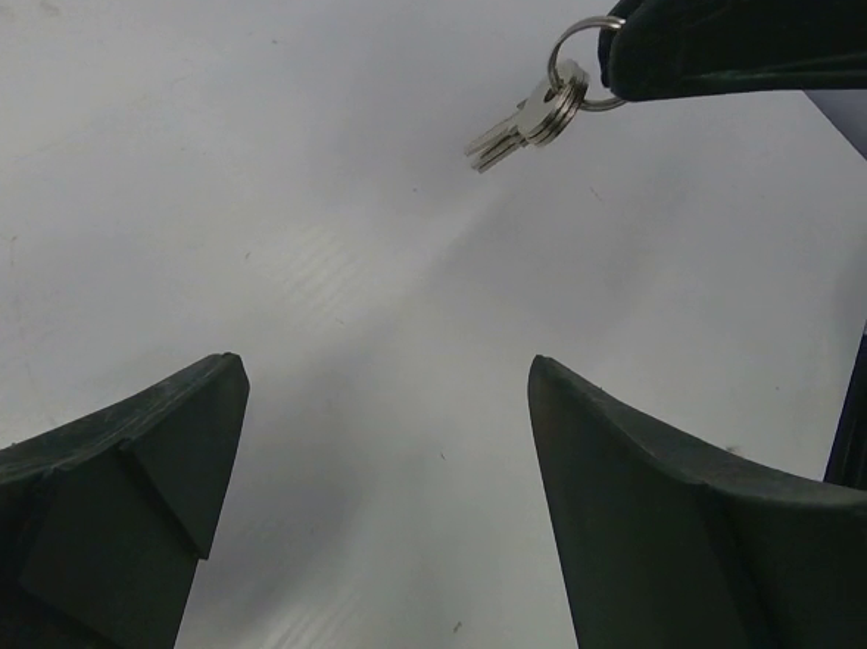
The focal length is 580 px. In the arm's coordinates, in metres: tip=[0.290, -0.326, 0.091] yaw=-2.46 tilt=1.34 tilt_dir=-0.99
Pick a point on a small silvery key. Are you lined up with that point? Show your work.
Small silvery key: pixel (540, 118)
Going straight down, the gripper lands at: (302, 426)
Gap right in the picture ~ 0.014 m
Gap up in the picture ~ 0.041 m
Picture right, in the arm's axes = (cos(yaw), sin(yaw)) = (cos(-2.46), sin(-2.46)) = (-0.777, -0.630)
Picture up, in the arm's axes = (-sin(yaw), cos(yaw)) = (0.630, -0.777)
Move = gap right * picture right + gap up * picture up = 0.014 * (-0.777, -0.630) + 0.041 * (0.630, -0.777) = (0.015, -0.041) m
Goal = tip + move = (0.290, -0.326) + (0.015, -0.041) = (0.305, -0.367) m
Distance to move = sqrt(0.015**2 + (-0.041)**2) = 0.044 m
Lined up (within 0.02 m)? 0.044 >= 0.02, so no
